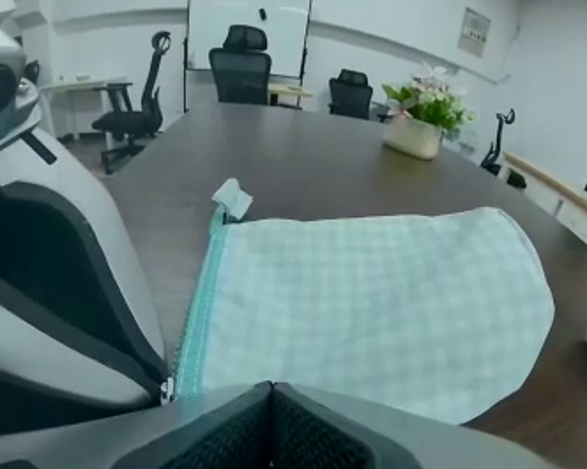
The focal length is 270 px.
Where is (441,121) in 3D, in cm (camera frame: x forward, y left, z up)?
(53.6, -32.7, 25.3)

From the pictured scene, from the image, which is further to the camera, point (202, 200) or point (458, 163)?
point (458, 163)

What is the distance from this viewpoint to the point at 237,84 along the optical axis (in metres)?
2.02

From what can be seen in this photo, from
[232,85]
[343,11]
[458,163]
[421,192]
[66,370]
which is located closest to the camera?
[66,370]

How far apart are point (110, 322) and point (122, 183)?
0.797ft

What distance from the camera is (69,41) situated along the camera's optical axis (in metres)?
2.20

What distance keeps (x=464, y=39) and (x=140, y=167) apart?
419.4cm

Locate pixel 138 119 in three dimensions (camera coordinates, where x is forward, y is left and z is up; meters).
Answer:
(2.091, 1.368, 1.057)

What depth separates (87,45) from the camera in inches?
89.88

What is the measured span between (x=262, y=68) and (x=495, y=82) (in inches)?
133.37

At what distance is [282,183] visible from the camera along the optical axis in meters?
0.33

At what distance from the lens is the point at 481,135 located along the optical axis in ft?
11.28

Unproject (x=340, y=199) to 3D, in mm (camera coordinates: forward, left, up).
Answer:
(322, -57, 43)

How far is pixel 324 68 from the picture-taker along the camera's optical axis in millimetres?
2912

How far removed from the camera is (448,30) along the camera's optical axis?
268.1cm

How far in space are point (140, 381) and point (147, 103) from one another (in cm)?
268.9

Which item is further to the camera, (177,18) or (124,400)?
(177,18)

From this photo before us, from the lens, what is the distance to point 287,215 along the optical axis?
26.8cm

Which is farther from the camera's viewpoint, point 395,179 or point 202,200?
point 395,179

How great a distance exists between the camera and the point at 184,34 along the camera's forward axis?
2.48 m

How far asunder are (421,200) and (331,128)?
41.5 centimetres

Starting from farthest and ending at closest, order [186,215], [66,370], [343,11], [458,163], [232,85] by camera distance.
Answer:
[343,11] > [232,85] > [458,163] > [186,215] > [66,370]

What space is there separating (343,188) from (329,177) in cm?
3.5
